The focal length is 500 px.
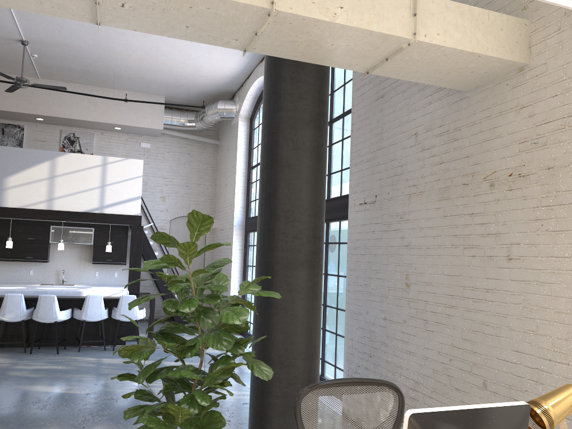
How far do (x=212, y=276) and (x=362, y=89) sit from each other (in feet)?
14.1

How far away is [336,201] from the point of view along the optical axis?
648 cm

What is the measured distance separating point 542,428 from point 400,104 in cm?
339

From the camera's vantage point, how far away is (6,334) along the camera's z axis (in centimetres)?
831

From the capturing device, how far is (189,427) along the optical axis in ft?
4.65

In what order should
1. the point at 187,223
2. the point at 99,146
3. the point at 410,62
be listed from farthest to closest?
the point at 99,146
the point at 410,62
the point at 187,223

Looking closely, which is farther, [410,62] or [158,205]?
[158,205]

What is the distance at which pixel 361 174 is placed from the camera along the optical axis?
5309 mm

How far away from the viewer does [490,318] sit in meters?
3.40

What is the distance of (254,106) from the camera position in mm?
10694

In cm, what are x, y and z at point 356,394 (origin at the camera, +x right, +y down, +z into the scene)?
(35, 86, 246)

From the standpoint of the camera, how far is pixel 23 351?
804cm

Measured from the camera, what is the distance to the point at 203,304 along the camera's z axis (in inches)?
501

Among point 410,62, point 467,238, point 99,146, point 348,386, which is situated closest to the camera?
point 348,386

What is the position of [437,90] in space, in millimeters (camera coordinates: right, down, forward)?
(1263, -1099, 4126)

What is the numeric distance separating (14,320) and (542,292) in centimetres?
774

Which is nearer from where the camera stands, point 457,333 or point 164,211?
point 457,333

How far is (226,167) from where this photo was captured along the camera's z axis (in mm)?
11798

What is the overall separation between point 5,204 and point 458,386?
8.37 metres

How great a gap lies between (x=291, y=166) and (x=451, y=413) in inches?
93.4

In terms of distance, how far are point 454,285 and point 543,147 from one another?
1215mm

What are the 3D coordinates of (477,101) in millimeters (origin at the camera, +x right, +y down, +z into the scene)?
(1414, -888, 3660)

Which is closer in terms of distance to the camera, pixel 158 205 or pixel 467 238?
pixel 467 238
